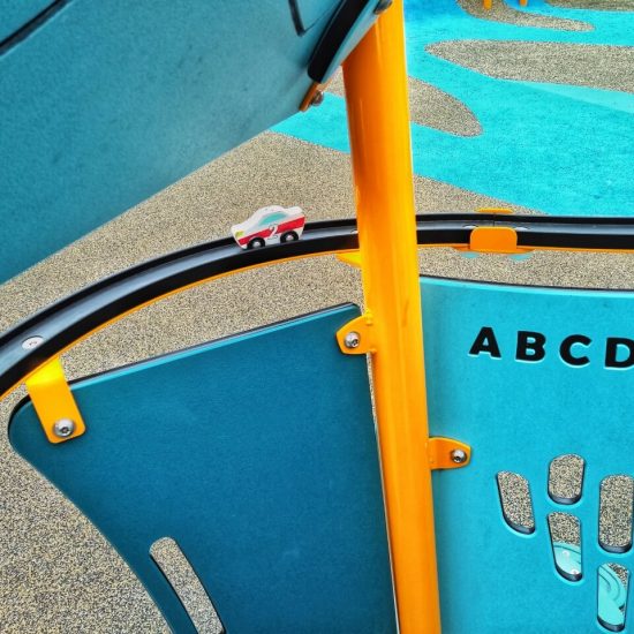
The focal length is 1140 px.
Prompt: Does the width of the orange clamp on rail located at column 54, row 402 exceed 83 mm?
[A] Yes [B] No
Response: [B]

Prompt: Okay, and how long is the red and white toy car located at column 270, row 227?
[A] 117 mm [B] 74 mm [C] 184 mm
Response: [B]

Prompt: So how far away from us is the orange clamp on rail located at column 54, row 402 in this picture?
[A] 564 mm [B] 2040 mm [C] 1073 mm [D] 297 mm
Response: [C]

Prompt: What is the maximum extent of the orange clamp on rail located at column 54, row 402?
[A] 73 mm [B] 49 mm [C] 110 mm [D] 165 mm
Response: [A]

Prompt: Camera distance of the red and white toy car located at column 270, row 227?
[A] 5143 mm [B] 1133 mm [C] 2414 mm
Response: [B]

Prompt: distance from the red and white toy car located at column 270, row 227 to the orange clamp on rail located at column 54, row 402?
[A] 270 mm [B] 579 mm
Response: [A]

